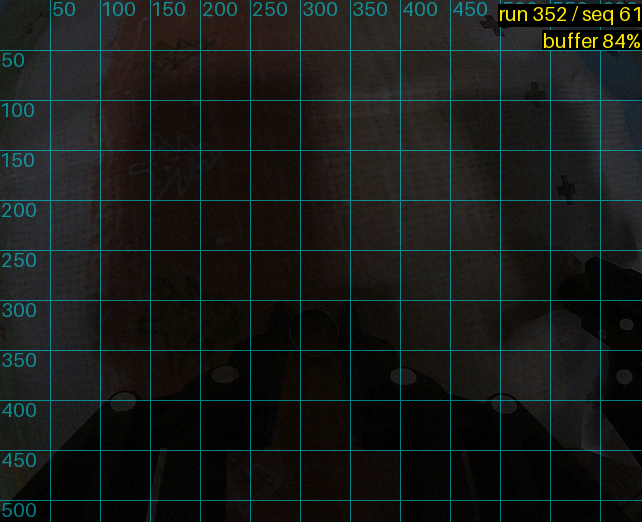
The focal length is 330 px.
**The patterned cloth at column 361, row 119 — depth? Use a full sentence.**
The camera is separated from the patterned cloth at column 361, row 119 by 136 mm.

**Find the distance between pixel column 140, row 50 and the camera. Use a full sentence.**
The camera sees pixel column 140, row 50 at a depth of 134 mm.

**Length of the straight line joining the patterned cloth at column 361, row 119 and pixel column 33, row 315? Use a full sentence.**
From the patterned cloth at column 361, row 119 to pixel column 33, row 315 it is 181 mm.

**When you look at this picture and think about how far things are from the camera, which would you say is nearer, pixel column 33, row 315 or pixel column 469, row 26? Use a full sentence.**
Between pixel column 33, row 315 and pixel column 469, row 26, the one closer to the camera is pixel column 33, row 315.

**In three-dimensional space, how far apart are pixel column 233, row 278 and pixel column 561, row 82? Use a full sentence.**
The real-world distance between pixel column 233, row 278 and pixel column 561, row 82 is approximately 216 mm.

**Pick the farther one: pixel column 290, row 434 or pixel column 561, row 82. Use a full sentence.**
Comparing pixel column 290, row 434 with pixel column 561, row 82, the object at greater depth is pixel column 561, row 82.

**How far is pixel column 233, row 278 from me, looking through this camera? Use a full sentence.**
The distance from the camera to pixel column 233, row 278 is 124 mm.

